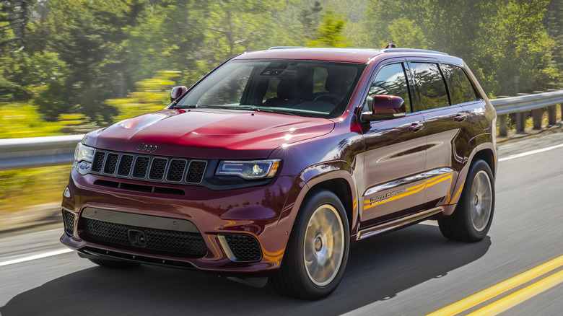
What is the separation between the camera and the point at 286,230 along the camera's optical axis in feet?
14.7

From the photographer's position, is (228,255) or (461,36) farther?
(461,36)

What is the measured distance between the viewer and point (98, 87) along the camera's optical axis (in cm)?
3859

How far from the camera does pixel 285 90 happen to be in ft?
18.7

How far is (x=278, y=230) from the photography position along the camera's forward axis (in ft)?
14.5

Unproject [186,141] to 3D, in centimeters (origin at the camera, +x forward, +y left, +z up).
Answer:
(449, 59, 10)

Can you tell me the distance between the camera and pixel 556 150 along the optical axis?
525 inches

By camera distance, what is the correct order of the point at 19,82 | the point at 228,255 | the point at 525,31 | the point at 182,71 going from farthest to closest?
the point at 525,31 > the point at 19,82 > the point at 182,71 > the point at 228,255

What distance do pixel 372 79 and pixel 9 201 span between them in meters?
4.41

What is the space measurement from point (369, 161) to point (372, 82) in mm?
721

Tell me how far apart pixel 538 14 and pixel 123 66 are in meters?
38.8

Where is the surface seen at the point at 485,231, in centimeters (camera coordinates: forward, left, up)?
(702, -197, -71)

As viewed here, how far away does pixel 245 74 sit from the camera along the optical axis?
6227mm

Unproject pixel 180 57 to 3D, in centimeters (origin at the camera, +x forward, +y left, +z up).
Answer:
(3186, 443, 440)

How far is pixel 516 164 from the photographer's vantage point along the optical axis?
38.1 feet

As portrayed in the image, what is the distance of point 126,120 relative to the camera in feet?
17.3

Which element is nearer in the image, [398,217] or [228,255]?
[228,255]

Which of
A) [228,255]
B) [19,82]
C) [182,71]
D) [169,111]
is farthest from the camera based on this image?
[19,82]

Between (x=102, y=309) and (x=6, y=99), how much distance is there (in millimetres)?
26568

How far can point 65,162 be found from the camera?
768 centimetres

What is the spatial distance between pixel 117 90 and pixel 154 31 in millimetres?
5538

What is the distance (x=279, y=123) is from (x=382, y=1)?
72.0 meters
